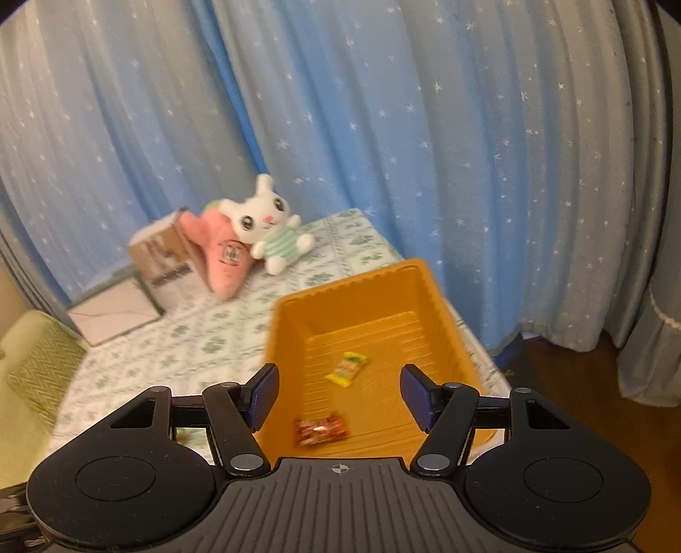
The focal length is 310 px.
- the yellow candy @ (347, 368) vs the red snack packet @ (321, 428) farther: the yellow candy
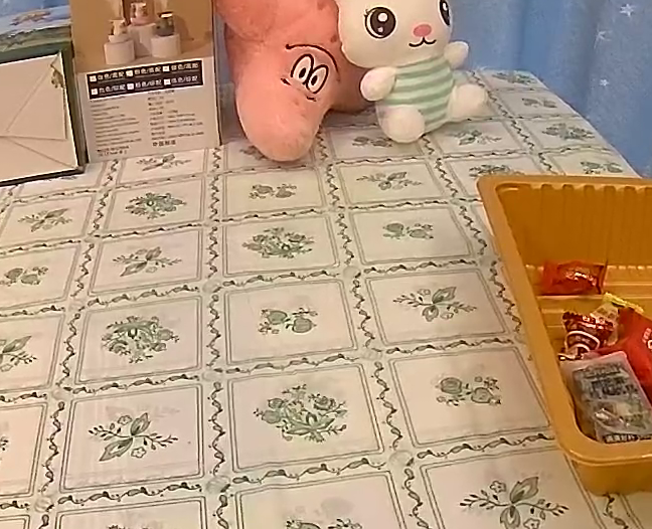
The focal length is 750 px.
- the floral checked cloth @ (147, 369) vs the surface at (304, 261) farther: the surface at (304, 261)
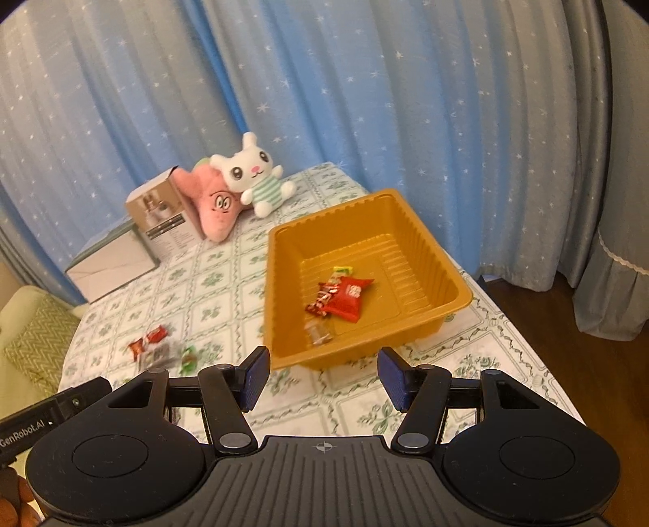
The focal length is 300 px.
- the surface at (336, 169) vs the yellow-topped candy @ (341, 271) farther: the surface at (336, 169)
